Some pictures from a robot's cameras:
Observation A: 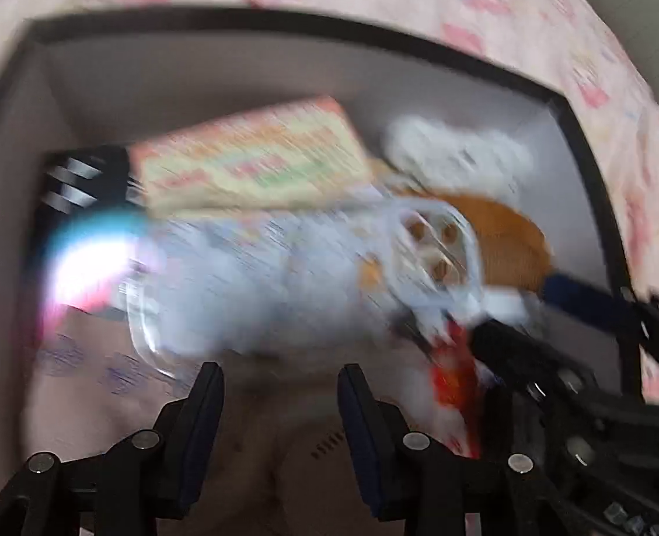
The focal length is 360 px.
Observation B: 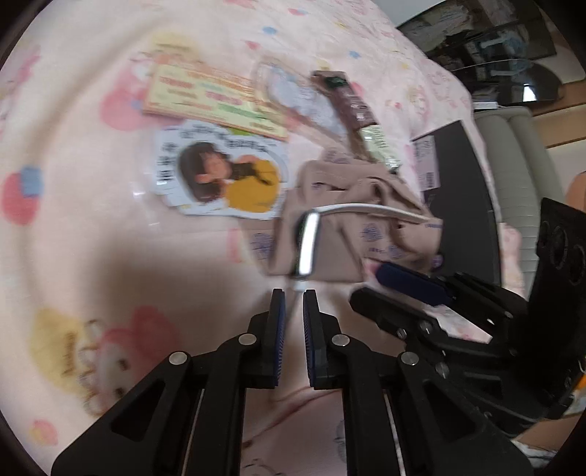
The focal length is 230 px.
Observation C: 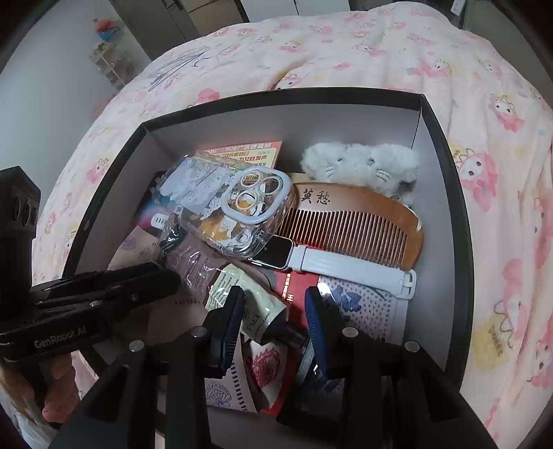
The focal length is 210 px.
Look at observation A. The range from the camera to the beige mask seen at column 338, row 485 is 0.111 m.
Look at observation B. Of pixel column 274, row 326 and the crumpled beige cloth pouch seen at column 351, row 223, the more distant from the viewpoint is the crumpled beige cloth pouch seen at column 351, row 223.
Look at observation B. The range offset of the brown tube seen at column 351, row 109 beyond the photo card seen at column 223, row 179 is 0.067 m.
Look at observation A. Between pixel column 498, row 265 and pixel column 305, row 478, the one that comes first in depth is pixel column 305, row 478.
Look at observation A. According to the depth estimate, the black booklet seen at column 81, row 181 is 0.129 m from the camera.
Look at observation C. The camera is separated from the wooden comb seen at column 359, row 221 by 0.138 m.
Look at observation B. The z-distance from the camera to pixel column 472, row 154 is 0.203 m.
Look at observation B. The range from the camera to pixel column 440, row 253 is 0.210 m.
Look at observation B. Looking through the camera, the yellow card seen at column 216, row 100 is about 0.120 m away.
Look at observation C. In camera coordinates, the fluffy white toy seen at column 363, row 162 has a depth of 0.145 m.
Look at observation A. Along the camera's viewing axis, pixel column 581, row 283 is 0.144 m out.
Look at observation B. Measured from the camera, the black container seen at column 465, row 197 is 0.201 m away.
